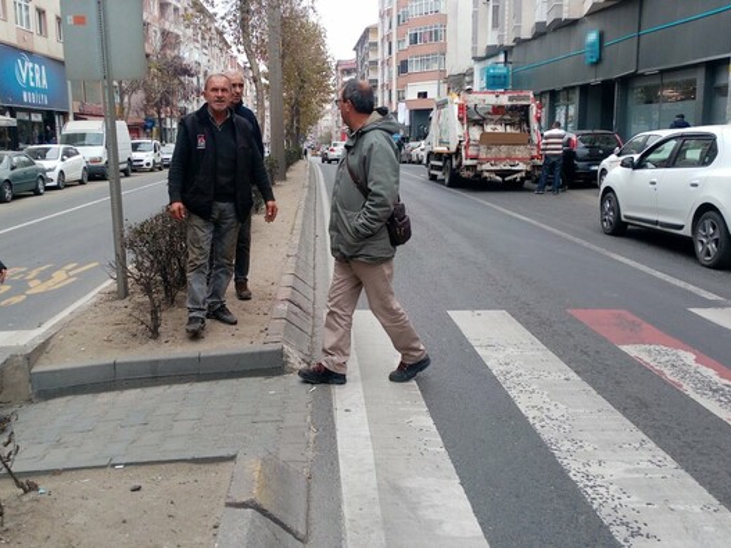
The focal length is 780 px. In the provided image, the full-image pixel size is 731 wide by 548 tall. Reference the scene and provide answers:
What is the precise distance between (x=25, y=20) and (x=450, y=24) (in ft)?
99.0

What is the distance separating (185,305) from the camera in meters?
6.88

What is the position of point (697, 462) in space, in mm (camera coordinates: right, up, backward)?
(1756, -1001, -4211)

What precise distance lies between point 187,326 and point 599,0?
26.9m

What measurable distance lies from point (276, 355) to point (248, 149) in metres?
1.80

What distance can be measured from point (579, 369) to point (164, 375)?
2.99 m

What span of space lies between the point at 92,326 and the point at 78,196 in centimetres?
1830

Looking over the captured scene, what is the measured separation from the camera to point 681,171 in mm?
10274

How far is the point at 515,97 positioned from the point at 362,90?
17125 mm

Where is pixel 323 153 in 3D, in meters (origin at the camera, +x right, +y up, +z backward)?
(-3.15, 9.09, -58.32)

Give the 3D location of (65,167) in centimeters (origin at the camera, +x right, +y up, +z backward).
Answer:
(-1054, 376, -2678)

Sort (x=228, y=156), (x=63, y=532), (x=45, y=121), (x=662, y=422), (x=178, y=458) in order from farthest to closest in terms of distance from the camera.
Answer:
(x=45, y=121) > (x=228, y=156) > (x=662, y=422) > (x=178, y=458) > (x=63, y=532)

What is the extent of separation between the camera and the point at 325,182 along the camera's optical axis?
92.2ft

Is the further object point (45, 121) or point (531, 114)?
point (45, 121)

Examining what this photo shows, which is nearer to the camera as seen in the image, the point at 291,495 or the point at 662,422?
the point at 291,495

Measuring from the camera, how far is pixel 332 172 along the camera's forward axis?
125ft

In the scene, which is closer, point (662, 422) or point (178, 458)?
point (178, 458)

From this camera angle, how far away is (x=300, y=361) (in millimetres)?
5745

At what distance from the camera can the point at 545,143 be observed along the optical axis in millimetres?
20339

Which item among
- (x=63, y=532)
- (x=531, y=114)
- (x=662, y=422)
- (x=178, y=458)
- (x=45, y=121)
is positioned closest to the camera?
(x=63, y=532)

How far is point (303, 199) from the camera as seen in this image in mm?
17794

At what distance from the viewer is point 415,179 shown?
27.7m

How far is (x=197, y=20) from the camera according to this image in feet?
101
